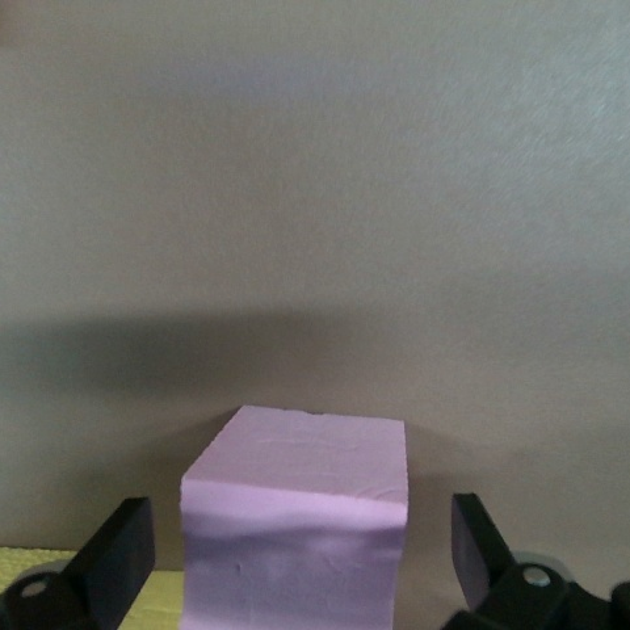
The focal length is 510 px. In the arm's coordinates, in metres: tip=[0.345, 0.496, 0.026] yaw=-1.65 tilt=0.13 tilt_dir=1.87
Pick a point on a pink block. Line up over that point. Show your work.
Pink block: pixel (297, 553)
Spot straight below the gripper: (304, 501)
Offset right in the picture ≈ 0.003 m
Offset up in the picture ≈ 0.000 m
Picture right, in the arm's axes = (cos(yaw), sin(yaw)) = (cos(-1.65), sin(-1.65)) = (-0.079, -0.997)
Picture up, in the arm's axes = (-sin(yaw), cos(yaw)) = (0.997, -0.079)
Move = offset right × picture right + offset up × picture up = 0.003 × (-0.079, -0.997) + 0.000 × (0.997, -0.079) = (0.000, -0.003) m
Goal = tip + move = (0.345, 0.496) + (0.000, -0.003) = (0.345, 0.493) m
Distance to move = √(0.000² + (-0.003)²) = 0.003 m
Lined up before moving (within 0.02 m)? 0.003 < 0.02, so yes
